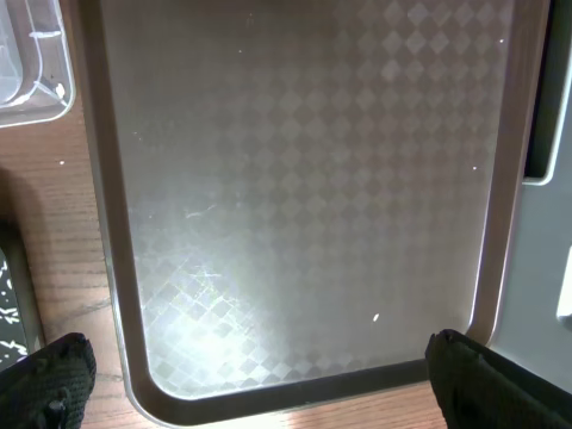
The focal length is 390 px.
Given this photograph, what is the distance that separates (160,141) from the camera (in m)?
0.234

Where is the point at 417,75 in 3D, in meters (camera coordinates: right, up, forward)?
(0.090, 0.095, 0.272)

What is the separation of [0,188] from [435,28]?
0.972 feet

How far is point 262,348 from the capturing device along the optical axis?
0.969ft

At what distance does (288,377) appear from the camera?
1.017ft

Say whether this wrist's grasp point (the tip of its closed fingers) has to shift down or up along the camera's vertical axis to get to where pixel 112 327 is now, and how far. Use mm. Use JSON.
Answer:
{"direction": "down", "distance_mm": 44}

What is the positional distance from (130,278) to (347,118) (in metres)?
0.181

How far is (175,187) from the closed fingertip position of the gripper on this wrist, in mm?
170

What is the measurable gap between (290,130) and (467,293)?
21.0 cm

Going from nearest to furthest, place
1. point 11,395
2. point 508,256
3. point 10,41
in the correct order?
point 11,395, point 10,41, point 508,256

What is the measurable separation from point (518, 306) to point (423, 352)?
84 millimetres

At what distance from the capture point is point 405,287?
1.042ft

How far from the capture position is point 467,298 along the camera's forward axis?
1.113 ft

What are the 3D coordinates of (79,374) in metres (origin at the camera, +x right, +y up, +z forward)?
(-0.049, -0.038, 0.088)

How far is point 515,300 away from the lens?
1.062ft

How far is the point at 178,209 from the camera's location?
24.9 cm

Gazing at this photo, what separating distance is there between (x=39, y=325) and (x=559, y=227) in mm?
363

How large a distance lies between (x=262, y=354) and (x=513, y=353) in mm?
207

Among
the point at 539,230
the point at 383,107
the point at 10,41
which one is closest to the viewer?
the point at 10,41

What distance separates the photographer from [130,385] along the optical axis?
0.852 feet

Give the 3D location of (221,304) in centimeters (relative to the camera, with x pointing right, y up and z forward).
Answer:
(-4.7, -6.5, 27.5)

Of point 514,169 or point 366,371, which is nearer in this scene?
point 514,169

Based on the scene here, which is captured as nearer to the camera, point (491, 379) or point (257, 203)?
point (491, 379)

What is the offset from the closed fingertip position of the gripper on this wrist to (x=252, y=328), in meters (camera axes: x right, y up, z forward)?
(-0.018, -0.051, 0.193)

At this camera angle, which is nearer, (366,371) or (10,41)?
(10,41)

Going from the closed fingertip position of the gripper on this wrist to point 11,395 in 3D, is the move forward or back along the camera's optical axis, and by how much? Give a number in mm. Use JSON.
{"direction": "back", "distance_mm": 31}

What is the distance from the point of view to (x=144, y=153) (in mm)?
234
